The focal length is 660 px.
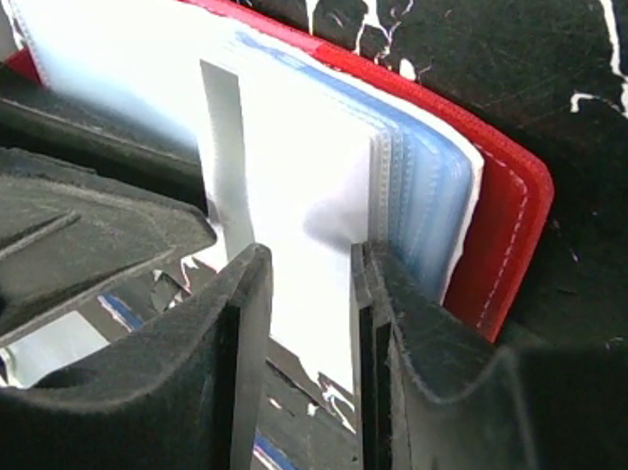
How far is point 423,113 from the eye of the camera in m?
0.125

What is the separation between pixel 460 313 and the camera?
149mm

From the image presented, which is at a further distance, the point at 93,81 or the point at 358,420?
the point at 93,81

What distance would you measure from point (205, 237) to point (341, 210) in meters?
0.045

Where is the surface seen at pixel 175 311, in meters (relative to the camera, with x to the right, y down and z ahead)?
(-0.021, 0.011, 0.102)

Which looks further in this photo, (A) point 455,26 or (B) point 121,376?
(A) point 455,26

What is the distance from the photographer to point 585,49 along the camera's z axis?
0.098 metres

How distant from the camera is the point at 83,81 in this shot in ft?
0.598

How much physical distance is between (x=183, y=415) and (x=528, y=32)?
0.078 m

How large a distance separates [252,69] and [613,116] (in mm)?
76

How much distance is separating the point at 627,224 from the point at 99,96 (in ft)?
0.457

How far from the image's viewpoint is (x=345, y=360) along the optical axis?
0.189 metres

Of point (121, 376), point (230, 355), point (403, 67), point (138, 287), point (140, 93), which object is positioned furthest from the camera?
point (138, 287)

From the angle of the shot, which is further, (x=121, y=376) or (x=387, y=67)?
(x=387, y=67)

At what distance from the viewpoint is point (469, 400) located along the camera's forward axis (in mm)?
43

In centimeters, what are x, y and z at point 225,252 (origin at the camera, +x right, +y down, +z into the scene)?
(-2.5, 0.5, 19.4)

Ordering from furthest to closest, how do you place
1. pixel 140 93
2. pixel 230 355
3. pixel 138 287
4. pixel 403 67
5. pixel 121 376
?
1. pixel 138 287
2. pixel 140 93
3. pixel 403 67
4. pixel 230 355
5. pixel 121 376

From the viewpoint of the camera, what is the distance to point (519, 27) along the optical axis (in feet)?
0.341

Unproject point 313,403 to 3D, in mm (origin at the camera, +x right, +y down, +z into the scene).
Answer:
(0, 62, 249)

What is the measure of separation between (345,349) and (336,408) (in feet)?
0.184

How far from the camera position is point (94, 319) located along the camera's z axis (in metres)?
0.404

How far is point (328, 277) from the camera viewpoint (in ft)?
0.547

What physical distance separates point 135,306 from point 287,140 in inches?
8.68
